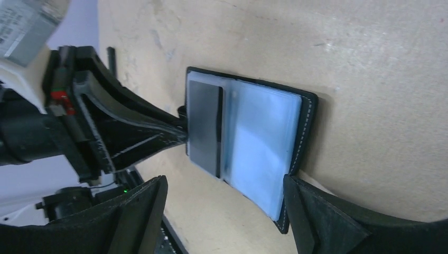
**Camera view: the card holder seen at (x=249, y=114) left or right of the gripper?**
right

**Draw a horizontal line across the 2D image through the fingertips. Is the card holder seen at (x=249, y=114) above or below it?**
above

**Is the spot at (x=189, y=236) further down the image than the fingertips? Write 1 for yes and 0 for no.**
1

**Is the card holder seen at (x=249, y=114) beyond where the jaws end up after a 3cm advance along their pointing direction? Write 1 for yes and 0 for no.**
1

